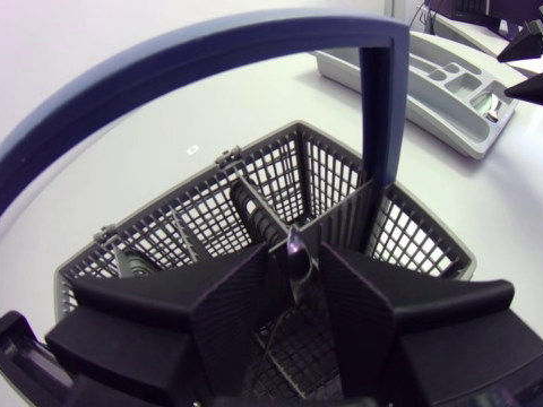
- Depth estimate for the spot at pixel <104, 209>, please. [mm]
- Roughly 330 mm from the viewpoint.
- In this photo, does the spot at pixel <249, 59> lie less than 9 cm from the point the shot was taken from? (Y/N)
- Y
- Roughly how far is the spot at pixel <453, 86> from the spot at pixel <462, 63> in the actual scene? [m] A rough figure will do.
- Somewhere around 0.14 m.
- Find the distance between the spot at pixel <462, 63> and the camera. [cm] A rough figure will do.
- The spot at pixel <462, 63> sits about 37 cm away.
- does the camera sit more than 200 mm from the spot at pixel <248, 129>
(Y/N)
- Y
